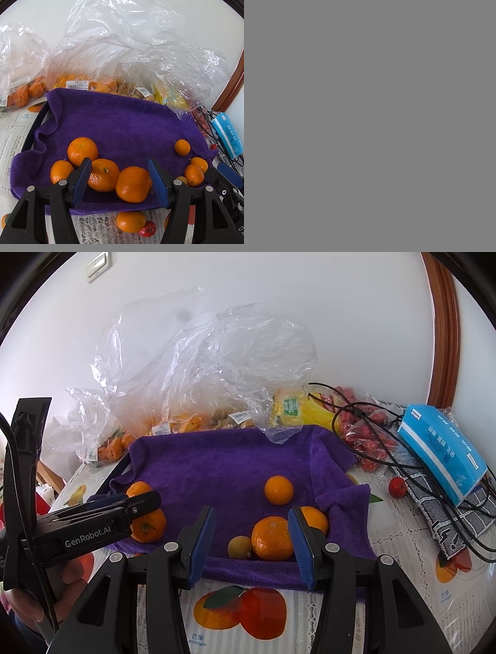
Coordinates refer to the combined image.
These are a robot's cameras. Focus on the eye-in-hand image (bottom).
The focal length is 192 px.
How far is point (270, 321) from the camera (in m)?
0.15
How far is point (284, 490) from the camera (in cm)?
20.0
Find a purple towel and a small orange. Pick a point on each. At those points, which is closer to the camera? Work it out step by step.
Purple towel: pixel (223, 462), depth ≈ 28.8 cm
Small orange: pixel (278, 490), depth ≈ 20.1 cm
Comparison: 20.1 < 28.8
Closer to the camera: small orange
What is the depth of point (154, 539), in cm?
17.6
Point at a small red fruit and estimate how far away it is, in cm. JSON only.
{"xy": [397, 486], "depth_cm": 18.5}
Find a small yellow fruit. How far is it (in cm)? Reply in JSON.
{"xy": [239, 547], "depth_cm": 15.9}
